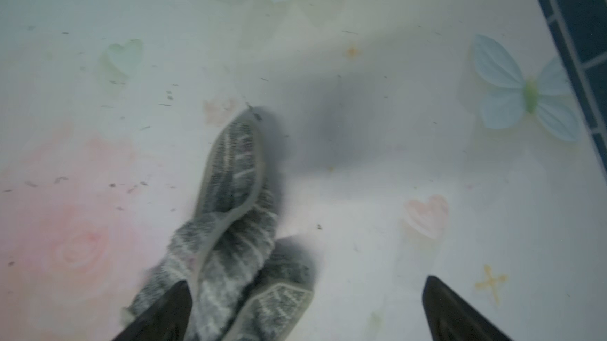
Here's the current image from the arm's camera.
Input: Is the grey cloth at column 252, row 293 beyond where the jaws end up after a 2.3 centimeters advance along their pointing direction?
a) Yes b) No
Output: a
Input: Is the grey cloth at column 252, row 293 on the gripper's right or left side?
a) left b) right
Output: a
